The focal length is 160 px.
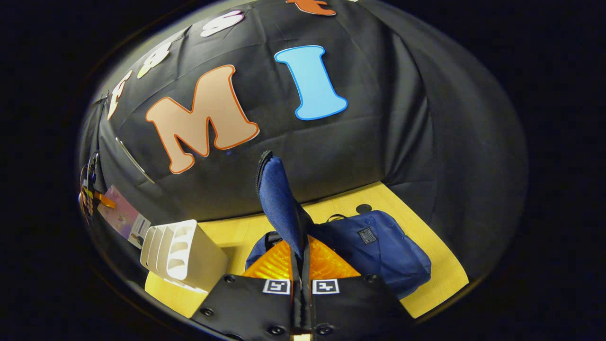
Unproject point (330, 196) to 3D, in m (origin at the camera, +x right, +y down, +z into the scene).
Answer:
(0.117, 0.101, 0.600)

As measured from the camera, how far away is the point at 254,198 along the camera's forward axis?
53.8cm

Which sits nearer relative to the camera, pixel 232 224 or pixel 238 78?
pixel 238 78

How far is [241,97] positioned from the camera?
34.8 centimetres

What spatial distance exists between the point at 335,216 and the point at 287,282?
0.447 m

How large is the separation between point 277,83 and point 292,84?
1.71 inches

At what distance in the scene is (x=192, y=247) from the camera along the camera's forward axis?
0.257m

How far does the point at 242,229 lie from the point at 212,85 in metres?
0.579

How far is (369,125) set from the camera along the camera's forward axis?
0.457m

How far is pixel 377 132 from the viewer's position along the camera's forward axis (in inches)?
18.78

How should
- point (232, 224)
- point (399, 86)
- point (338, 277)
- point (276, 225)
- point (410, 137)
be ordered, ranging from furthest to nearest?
point (232, 224), point (410, 137), point (399, 86), point (276, 225), point (338, 277)

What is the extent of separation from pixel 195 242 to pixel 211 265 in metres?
0.089

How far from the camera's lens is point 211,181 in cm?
46.2

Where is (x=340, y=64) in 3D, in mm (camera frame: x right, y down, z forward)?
(121, -395, 344)

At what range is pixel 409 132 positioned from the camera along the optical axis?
0.469m

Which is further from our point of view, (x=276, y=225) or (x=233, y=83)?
(x=233, y=83)

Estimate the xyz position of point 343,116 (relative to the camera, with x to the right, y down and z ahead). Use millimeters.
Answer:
(132, -206, 429)

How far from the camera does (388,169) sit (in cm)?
56.8

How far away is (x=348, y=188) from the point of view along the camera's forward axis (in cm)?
58.9

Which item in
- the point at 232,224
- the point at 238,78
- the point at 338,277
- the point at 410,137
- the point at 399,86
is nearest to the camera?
the point at 338,277

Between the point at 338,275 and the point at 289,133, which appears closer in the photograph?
the point at 338,275

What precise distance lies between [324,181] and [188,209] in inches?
23.43

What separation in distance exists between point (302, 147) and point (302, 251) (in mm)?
391
